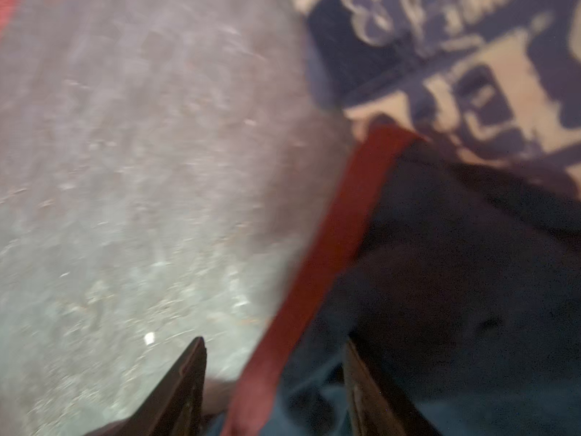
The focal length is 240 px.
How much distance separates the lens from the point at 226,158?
0.447ft

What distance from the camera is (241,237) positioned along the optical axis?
0.137 metres

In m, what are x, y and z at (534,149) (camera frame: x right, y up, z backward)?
(0.074, 0.020, -0.080)

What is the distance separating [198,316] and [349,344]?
0.101 m

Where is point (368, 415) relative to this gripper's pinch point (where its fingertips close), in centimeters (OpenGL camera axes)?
(3.2, -0.8, 1.7)

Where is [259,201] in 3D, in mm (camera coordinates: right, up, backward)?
(-17, 9, -132)

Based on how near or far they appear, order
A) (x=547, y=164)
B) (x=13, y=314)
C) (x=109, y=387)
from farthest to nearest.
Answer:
(x=13, y=314)
(x=109, y=387)
(x=547, y=164)

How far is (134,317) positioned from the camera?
0.169m

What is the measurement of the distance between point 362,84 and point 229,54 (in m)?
0.080

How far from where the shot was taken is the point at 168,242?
15.4 cm

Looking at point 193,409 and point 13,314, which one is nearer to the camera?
point 193,409

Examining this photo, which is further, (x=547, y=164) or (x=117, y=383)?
(x=117, y=383)

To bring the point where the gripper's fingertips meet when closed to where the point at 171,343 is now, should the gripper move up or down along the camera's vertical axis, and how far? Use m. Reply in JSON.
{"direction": "down", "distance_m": 0.030}

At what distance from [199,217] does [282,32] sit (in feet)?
0.339

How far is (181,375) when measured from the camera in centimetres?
7.2

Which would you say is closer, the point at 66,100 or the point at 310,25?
the point at 310,25

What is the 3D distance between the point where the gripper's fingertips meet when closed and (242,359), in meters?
0.060

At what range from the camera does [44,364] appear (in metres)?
0.211

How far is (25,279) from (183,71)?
0.240 meters

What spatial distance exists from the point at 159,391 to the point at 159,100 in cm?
14.9

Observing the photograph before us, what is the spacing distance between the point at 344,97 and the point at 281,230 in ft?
0.214

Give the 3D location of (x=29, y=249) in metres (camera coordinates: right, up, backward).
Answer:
(-0.239, -0.027, -0.206)

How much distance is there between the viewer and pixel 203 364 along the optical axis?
0.301ft

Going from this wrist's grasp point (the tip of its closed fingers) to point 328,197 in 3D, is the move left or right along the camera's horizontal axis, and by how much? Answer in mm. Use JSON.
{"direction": "right", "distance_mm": 26}

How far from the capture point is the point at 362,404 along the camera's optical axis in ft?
0.264

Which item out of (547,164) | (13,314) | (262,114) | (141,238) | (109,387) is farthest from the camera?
(13,314)

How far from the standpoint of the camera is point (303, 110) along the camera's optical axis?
0.397ft
